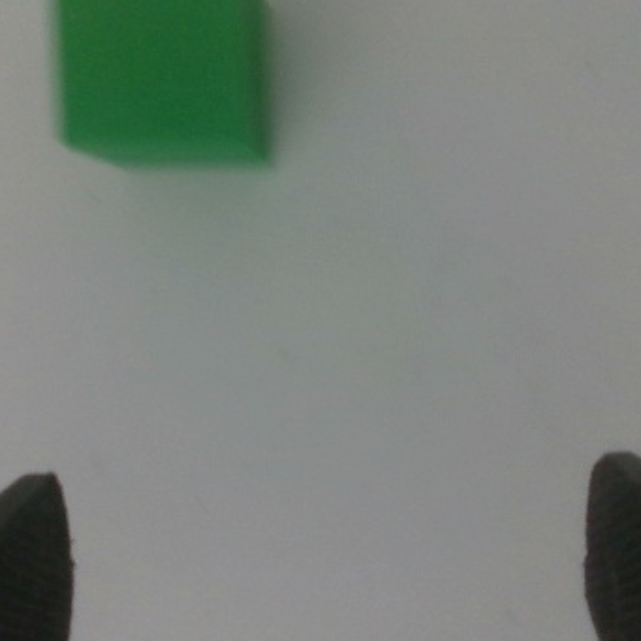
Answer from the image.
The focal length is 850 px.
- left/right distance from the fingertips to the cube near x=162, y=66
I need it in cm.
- The lateral move that lines the hand up with the cube near x=162, y=66 is 3.9 cm to the left.
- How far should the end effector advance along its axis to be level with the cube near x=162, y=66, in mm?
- The fingertips would draw even with the cube near x=162, y=66 after a forward move of 115 mm.
